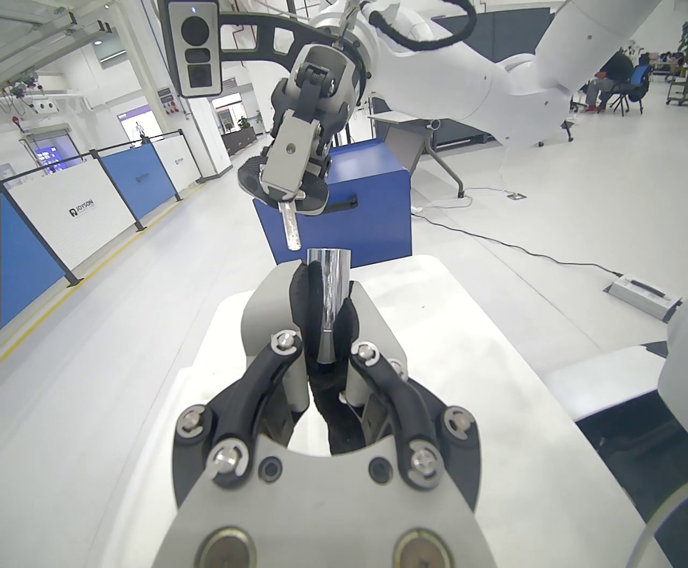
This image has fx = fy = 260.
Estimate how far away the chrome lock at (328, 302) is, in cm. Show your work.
Real size: about 5.0 cm
Edges: (328, 248), (328, 363)
Apparent size = 363 - 248 = 115 px
Depth = focal length * real size / apparent size = 260 * 5.0 / 115 = 11.3 cm
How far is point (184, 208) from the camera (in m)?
4.199
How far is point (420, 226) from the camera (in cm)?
212.0
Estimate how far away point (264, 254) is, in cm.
226.5
